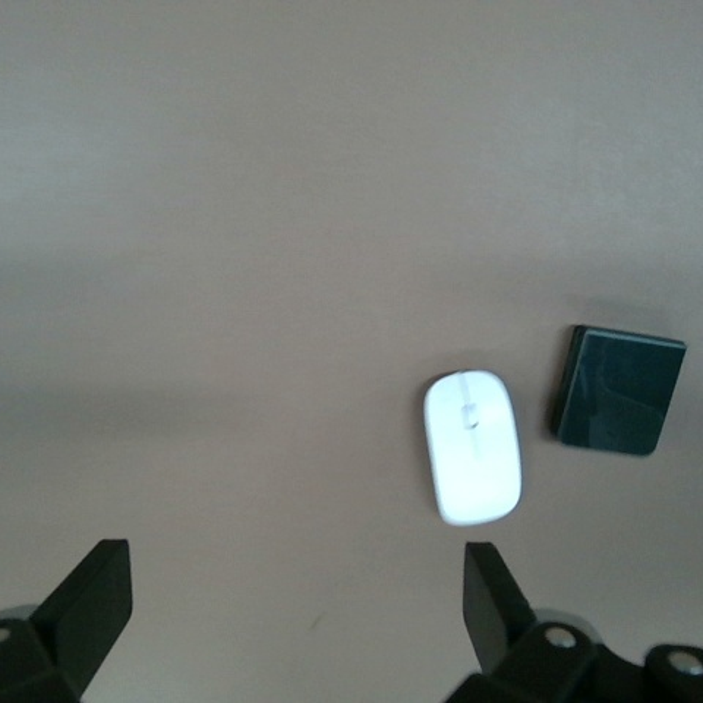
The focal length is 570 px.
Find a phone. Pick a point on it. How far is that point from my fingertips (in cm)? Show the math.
Where the fingertips would meet: pixel (297, 572), depth ≈ 16.4 cm
Phone: pixel (617, 388), depth ≈ 38.1 cm
Ahead = object depth - fingertip depth = 38.1 - 16.4 = 21.7 cm
Right of the fingertips ≈ 20.2 cm
Down from the fingertips ≈ -4.1 cm
Straight-line distance = sqrt(ahead^2 + right^2 + down^2) = sqrt(21.7^2 + 20.2^2 + (-4.1)^2) = 29.9 cm
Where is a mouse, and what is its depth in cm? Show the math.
Position in the image: (472, 447)
Opposite edges: (461, 370), (485, 522)
Size in pixels = sqrt((485 - 461)^2 + (522 - 370)^2) = 154 px
True size ≈ 10.9 cm
Distance = focal length * true size / size in pixels = 570 * 10.9 / 154 = 40.3 cm
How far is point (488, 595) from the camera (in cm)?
12.6
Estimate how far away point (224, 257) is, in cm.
36.6
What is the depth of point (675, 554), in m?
0.425
